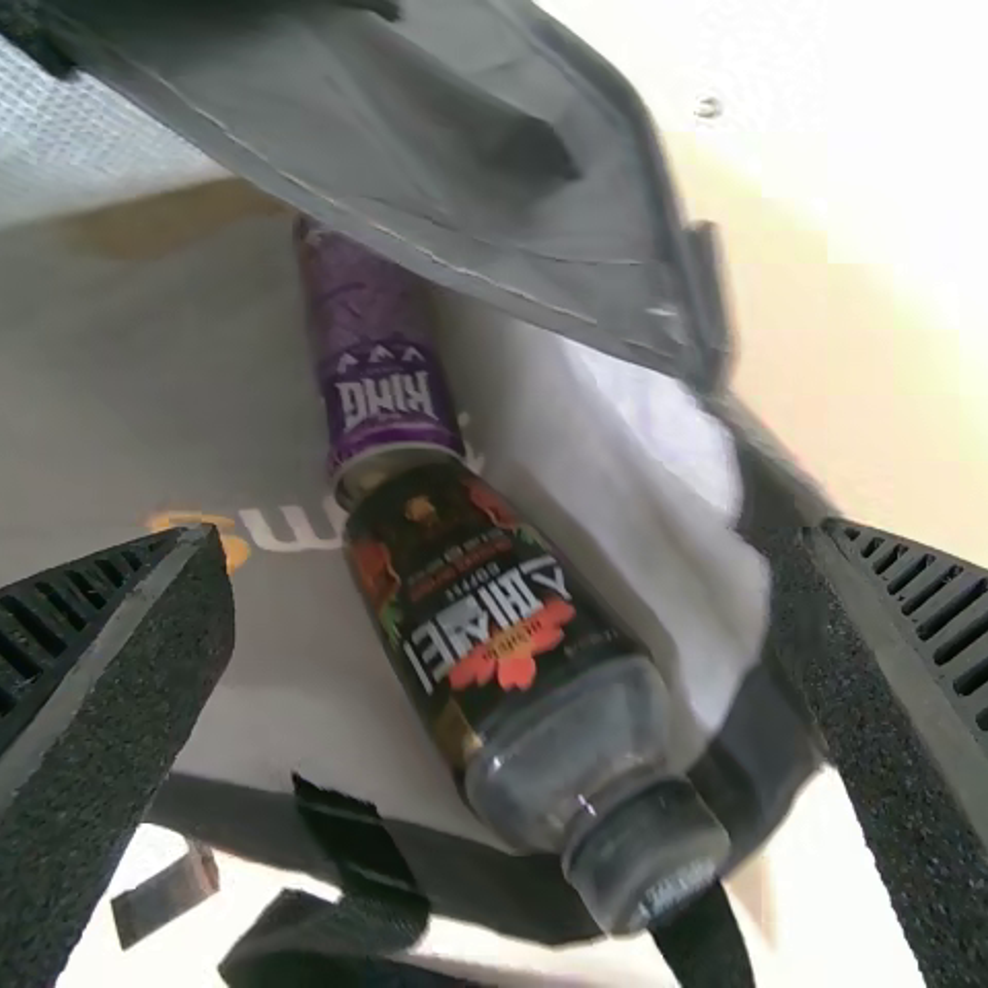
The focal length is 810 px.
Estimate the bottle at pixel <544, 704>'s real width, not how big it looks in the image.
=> Roughly 68 millimeters.
